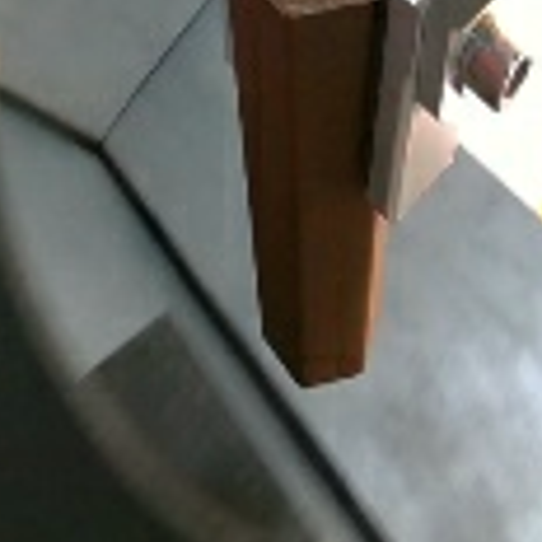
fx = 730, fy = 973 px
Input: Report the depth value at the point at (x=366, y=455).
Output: It's roughly 35.0 cm from the lens.
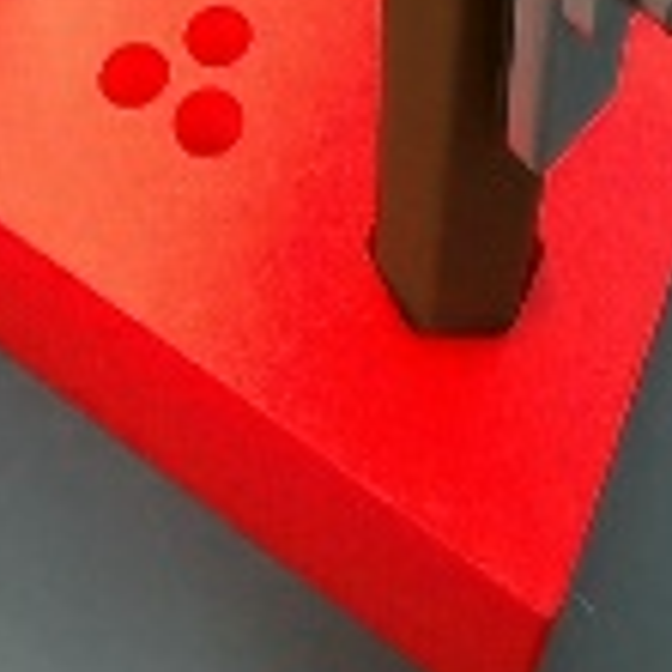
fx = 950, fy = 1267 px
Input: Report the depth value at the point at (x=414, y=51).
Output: It's roughly 14.1 cm from the lens.
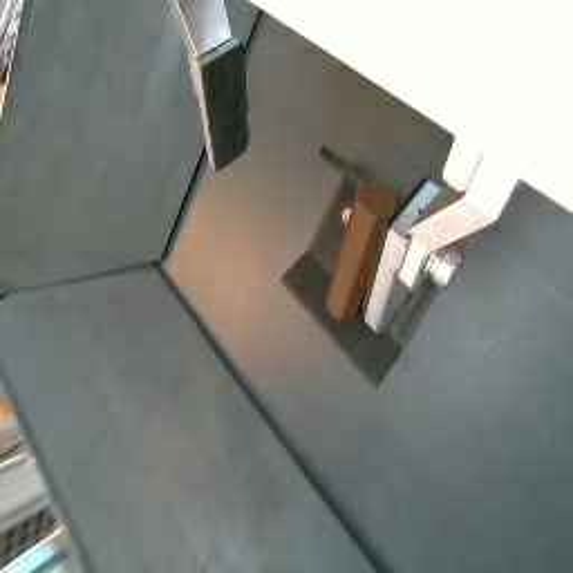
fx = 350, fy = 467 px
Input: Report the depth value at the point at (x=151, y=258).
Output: It's roughly 47.1 cm from the lens.
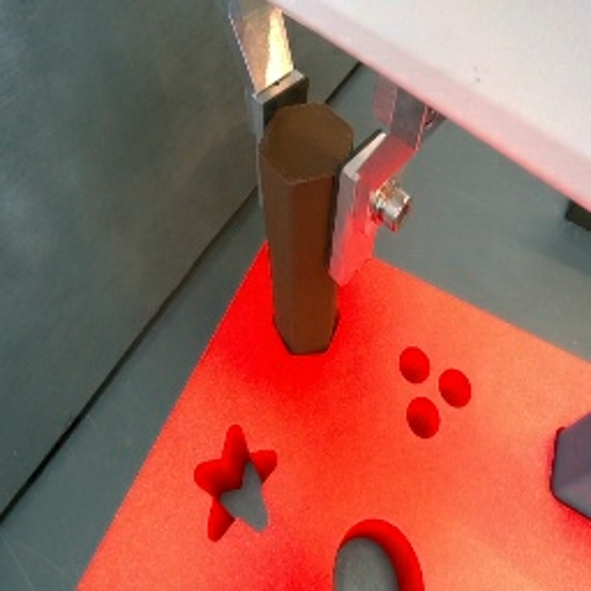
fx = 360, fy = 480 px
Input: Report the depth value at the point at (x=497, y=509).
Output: It's roughly 15.1 cm from the lens.
